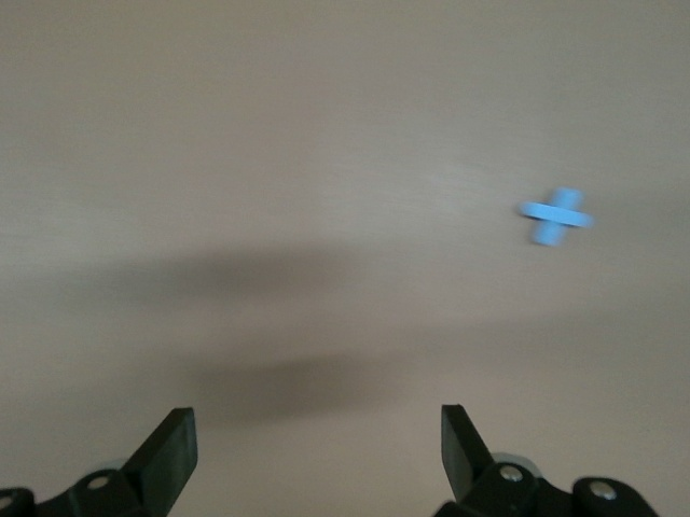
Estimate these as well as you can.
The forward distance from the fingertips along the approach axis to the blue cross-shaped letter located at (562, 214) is 10.0 cm.
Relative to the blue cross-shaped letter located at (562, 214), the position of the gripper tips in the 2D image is lower.
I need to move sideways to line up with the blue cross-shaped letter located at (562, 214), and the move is 14.4 cm to the right.
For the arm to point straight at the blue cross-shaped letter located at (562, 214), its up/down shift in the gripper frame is 7.6 cm up.
